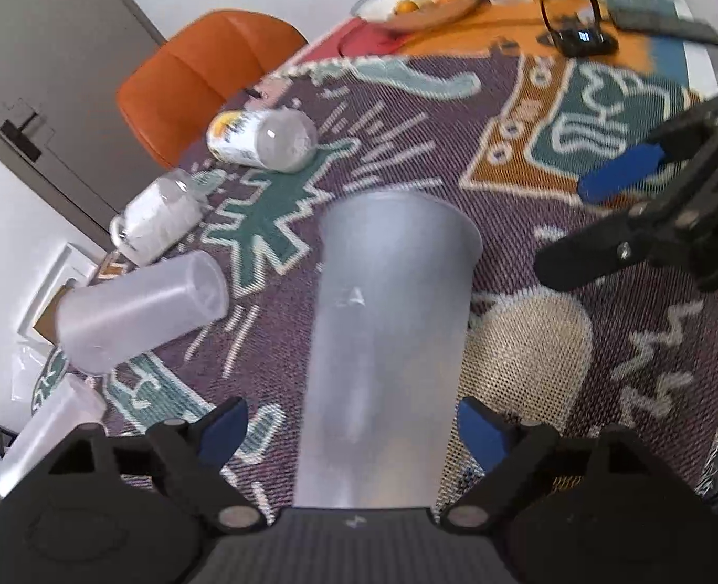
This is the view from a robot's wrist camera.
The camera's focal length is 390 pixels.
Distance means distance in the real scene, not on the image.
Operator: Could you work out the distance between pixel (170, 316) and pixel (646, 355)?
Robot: 31.1 cm
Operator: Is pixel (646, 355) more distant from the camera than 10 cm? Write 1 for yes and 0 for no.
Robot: 1
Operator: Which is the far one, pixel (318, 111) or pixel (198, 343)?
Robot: Pixel (318, 111)
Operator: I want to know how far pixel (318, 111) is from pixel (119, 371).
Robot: 33.6 cm
